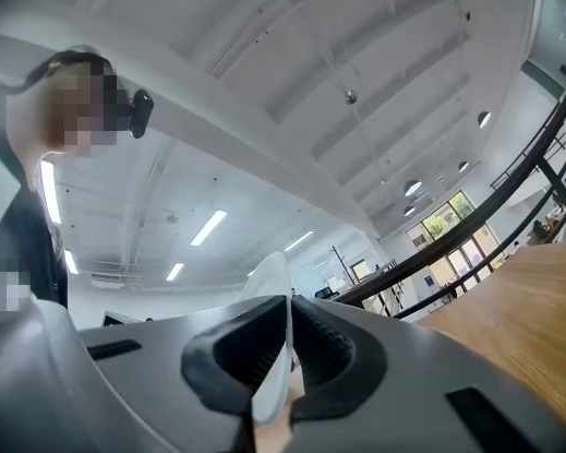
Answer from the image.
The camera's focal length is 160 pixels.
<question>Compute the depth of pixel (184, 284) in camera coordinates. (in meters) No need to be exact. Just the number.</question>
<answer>5.8</answer>
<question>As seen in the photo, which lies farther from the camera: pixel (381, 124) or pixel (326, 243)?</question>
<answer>pixel (326, 243)</answer>
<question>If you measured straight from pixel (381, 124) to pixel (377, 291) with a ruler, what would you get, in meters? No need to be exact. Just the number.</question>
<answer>4.5</answer>
